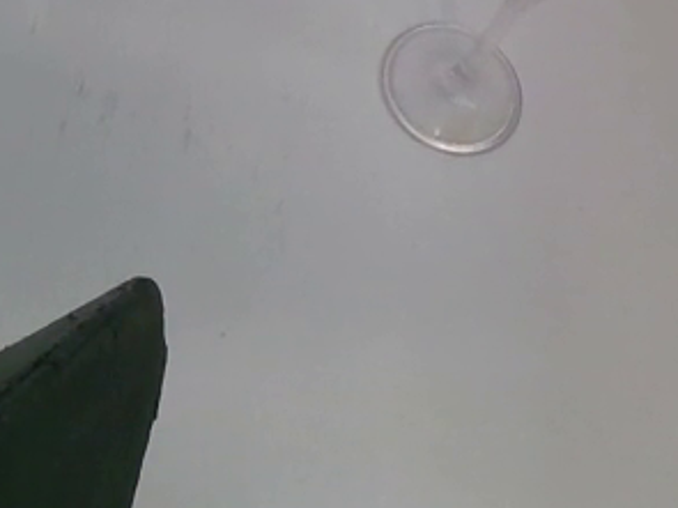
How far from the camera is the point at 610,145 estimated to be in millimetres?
427

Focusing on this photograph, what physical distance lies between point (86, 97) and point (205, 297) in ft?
0.32

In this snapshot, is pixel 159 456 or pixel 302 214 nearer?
pixel 159 456

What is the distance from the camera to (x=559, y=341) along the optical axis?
38.8 centimetres

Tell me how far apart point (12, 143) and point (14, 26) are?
2.08 inches

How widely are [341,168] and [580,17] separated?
161 mm

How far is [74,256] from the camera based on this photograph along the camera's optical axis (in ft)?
1.17

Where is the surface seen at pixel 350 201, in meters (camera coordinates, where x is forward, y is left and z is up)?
(0.387, -0.006, 0.023)

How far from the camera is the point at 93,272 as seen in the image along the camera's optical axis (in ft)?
1.17

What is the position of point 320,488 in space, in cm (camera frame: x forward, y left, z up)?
(34.8, 0.6, -8.8)

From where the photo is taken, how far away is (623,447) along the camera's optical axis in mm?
379

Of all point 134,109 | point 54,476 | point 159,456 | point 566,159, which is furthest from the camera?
point 566,159

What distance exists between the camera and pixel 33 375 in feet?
0.35

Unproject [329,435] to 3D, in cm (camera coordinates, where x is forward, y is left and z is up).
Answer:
(35.5, 0.3, -7.0)

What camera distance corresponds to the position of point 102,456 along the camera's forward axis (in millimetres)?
127

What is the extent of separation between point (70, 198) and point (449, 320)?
16.0cm

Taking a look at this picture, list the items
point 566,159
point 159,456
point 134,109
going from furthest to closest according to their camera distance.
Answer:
point 566,159, point 134,109, point 159,456

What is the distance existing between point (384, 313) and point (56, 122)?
153 millimetres

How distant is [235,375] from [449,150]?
13.9 centimetres

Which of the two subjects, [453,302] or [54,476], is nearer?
[54,476]

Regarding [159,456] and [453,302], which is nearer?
[159,456]

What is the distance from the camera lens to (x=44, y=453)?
10.9 centimetres

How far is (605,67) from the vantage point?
0.44 metres
